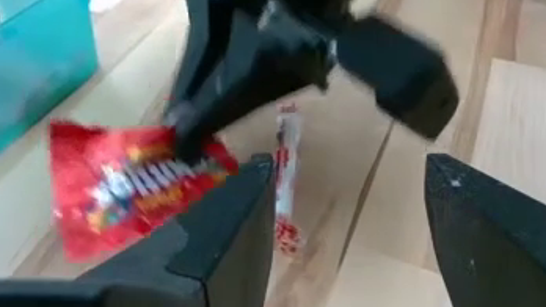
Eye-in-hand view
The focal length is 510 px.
Left or right: which direction should I push the packet near column 138, row 184 to close its gap with the photo's centre line?
Options: right | left
Answer: right
Suppose the packet near column 138, row 184 is pushed on its left side, camera view. Does it slide toward the roll near column 287, row 177?
Options: no | yes
Answer: yes
